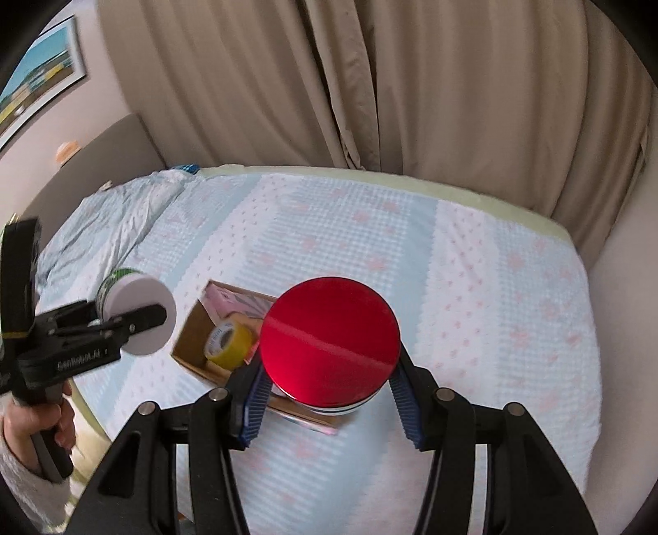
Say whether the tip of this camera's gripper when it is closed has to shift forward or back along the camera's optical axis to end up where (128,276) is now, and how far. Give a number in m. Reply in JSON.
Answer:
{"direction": "forward", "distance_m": 0.028}

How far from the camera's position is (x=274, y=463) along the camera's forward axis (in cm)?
31.9

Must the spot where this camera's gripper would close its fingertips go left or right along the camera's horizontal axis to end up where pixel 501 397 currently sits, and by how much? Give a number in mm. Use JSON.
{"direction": "right", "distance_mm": 295}

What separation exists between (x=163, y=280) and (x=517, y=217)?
3.274ft

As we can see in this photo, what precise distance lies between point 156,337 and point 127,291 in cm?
4.6

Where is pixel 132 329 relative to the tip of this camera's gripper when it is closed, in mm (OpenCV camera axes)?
(-150, 3, 16)

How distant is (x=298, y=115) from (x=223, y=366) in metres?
0.769

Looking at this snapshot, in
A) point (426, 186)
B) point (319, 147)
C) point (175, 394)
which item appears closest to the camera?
point (175, 394)

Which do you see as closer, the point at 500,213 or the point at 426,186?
the point at 500,213

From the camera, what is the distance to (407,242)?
0.544m

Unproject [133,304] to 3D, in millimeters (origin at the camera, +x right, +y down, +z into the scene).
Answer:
(-156, 22, 155)

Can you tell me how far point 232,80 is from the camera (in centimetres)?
62.9

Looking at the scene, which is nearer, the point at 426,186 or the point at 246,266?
the point at 246,266

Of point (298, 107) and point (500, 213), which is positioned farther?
point (298, 107)

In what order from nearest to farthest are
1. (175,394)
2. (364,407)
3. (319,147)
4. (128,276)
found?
(128,276), (364,407), (175,394), (319,147)

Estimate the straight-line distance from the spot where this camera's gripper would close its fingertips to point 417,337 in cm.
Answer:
33.7

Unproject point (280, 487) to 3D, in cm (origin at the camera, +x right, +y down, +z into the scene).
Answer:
(-7.6, 33.5, 29.2)

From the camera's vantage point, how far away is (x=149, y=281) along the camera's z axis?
0.169 meters

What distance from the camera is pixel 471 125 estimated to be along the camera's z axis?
0.503 metres

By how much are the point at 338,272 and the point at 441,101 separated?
53.1 centimetres

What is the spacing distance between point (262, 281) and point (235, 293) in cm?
11.5

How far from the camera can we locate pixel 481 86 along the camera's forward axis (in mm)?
403

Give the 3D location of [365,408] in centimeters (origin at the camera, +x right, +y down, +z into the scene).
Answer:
(5.9, 21.0, 36.1)

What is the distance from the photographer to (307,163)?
2.793ft

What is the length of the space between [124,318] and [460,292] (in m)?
0.520

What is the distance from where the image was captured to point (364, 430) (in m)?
0.340

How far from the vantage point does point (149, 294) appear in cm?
16.9
